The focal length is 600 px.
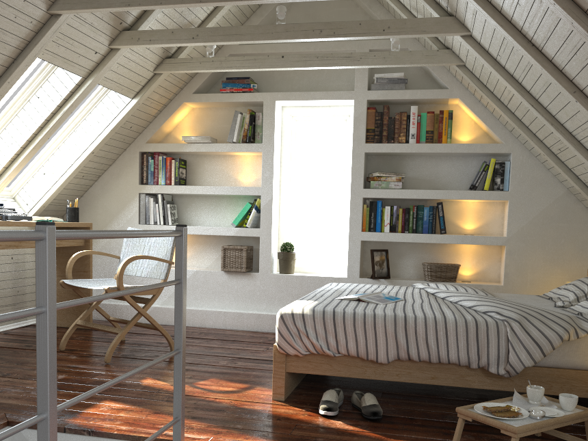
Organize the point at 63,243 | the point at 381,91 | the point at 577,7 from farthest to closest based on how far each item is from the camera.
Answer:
1. the point at 381,91
2. the point at 63,243
3. the point at 577,7

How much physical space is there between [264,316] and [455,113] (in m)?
2.11

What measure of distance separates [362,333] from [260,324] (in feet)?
6.78

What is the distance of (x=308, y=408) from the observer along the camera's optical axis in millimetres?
2687

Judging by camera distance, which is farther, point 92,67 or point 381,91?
point 381,91

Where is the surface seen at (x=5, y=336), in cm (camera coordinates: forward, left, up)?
(412, 201, -81)

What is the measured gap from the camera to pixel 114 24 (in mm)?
3654

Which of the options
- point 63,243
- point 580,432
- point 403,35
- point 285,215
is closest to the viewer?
point 580,432

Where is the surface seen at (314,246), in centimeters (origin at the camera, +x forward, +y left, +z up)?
(499, -17, -22)

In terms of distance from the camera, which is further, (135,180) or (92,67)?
(135,180)

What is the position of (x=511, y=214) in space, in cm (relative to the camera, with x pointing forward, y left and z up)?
(431, -154, 4)

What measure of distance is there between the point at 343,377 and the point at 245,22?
2872mm

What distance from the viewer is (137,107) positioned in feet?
14.7

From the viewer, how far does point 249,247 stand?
4798mm

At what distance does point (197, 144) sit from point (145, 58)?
86 cm

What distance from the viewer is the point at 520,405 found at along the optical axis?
2238mm

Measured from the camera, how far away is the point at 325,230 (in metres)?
4.97

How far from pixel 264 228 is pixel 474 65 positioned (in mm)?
1902

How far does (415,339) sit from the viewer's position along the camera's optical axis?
8.56ft

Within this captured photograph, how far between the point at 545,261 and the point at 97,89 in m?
3.42

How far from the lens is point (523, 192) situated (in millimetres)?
4295

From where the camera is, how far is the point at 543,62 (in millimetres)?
2696
